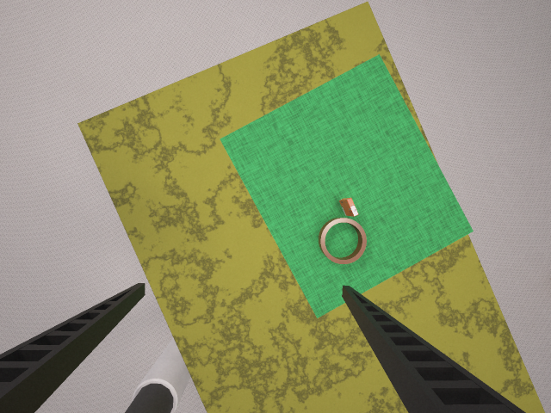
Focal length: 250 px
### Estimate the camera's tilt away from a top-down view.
2°.

